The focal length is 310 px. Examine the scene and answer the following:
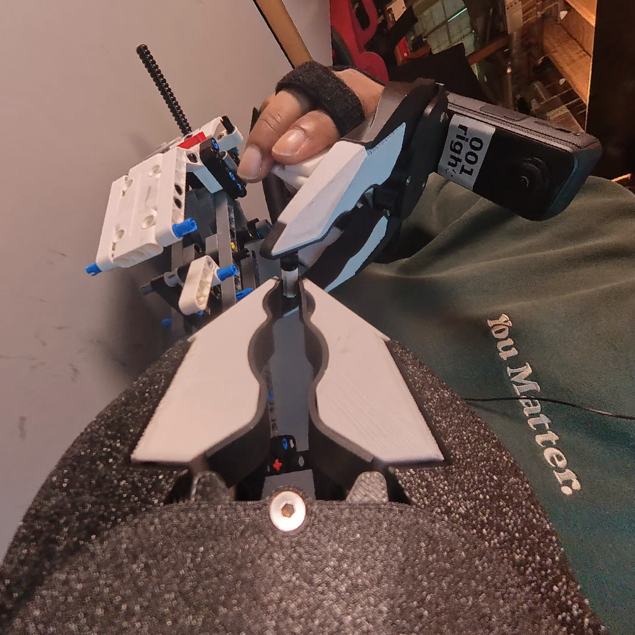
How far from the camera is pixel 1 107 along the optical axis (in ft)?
0.45

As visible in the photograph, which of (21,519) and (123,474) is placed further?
(21,519)

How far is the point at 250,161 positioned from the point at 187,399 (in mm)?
130

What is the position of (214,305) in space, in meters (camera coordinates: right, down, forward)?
(-0.050, -0.006, 0.146)

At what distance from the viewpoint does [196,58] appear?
28.5 centimetres

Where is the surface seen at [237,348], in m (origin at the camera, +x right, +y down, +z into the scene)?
(-0.024, 0.009, 0.092)

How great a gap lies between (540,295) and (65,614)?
14.53 inches

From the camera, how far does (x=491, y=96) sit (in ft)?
16.80

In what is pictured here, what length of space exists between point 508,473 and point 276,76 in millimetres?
547

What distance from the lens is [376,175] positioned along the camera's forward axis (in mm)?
159

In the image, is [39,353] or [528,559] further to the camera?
[39,353]

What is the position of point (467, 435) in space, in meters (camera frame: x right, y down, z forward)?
(0.033, 0.026, 0.072)

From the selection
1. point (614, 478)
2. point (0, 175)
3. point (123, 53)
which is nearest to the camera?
point (0, 175)

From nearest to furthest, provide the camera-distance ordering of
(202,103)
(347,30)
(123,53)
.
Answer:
(123,53)
(202,103)
(347,30)

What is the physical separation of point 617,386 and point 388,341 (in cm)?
25.9

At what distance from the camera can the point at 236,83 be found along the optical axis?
33.8 cm

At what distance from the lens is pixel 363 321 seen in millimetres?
107

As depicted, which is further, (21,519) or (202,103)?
(202,103)

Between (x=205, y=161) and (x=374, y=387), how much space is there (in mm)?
148

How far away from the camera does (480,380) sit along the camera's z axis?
28.8cm

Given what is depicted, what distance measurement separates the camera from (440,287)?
34.0 centimetres

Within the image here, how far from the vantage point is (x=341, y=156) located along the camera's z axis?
0.448 ft
